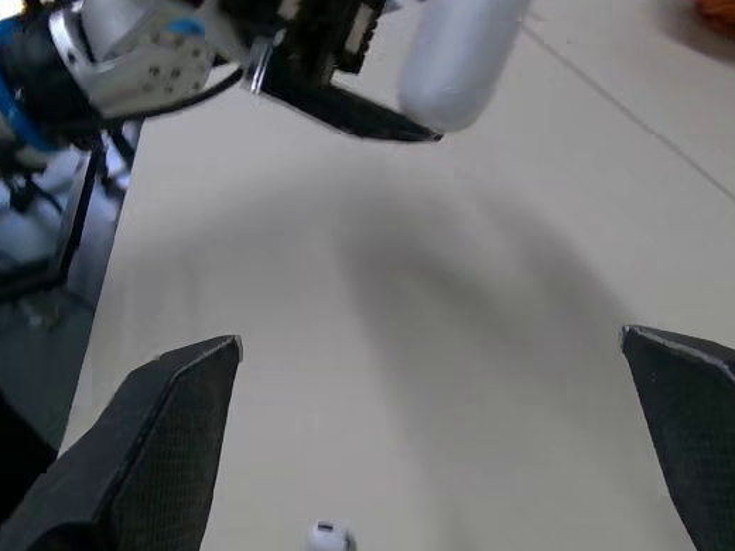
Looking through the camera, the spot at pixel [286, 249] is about 352 mm away.
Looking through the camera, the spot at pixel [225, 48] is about 229 mm away.
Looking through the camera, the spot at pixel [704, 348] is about 81 mm away.
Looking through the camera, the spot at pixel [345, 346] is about 282 mm away.
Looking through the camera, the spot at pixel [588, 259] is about 284 mm away.
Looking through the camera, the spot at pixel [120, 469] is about 61 mm away.
